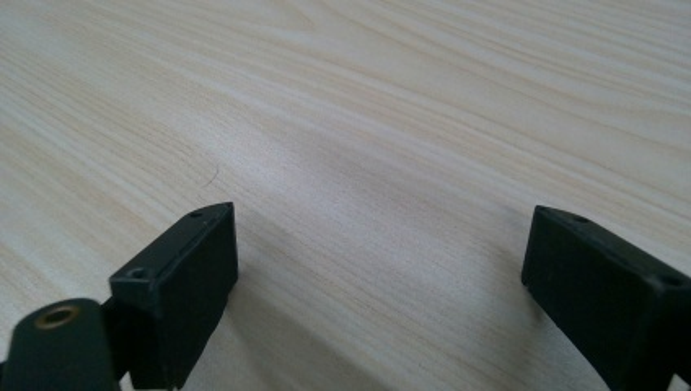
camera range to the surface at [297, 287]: 10.0 cm
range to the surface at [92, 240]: 10.7 cm
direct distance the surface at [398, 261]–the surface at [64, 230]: 10.2 cm
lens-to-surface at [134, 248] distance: 10.6 cm
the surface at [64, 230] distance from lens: 10.8 cm
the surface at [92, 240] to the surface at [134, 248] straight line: 1.4 cm
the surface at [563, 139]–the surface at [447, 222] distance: 5.6 cm
